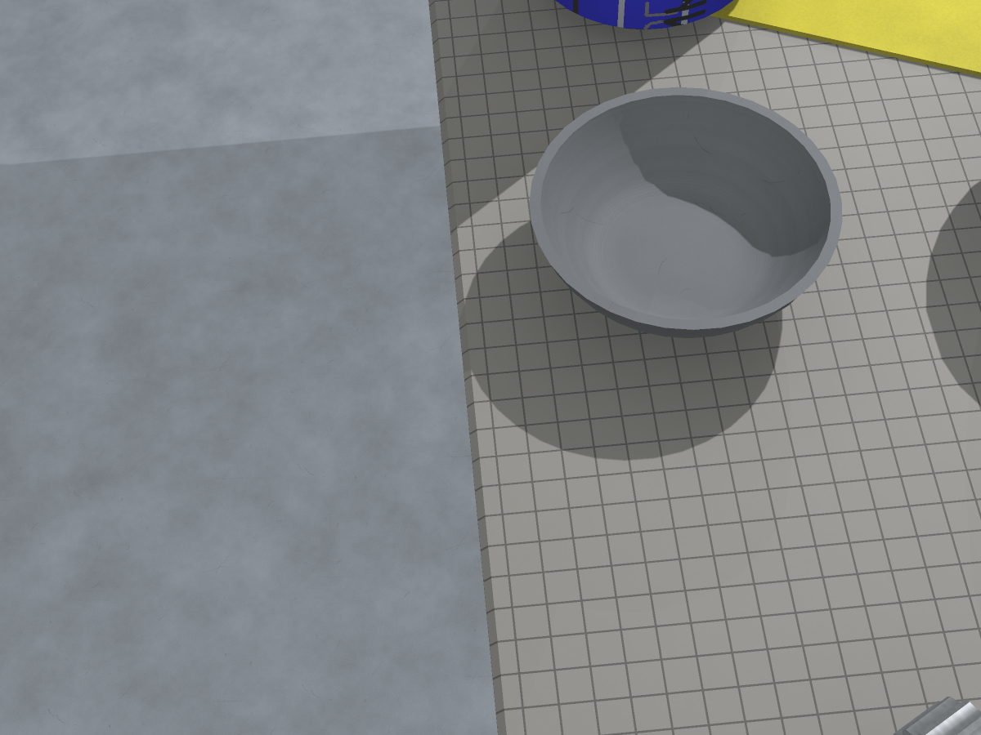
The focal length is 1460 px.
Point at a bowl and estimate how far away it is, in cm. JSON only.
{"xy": [685, 211], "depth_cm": 41.4}
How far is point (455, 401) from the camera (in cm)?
134.6
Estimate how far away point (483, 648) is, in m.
1.21
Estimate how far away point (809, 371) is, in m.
0.39
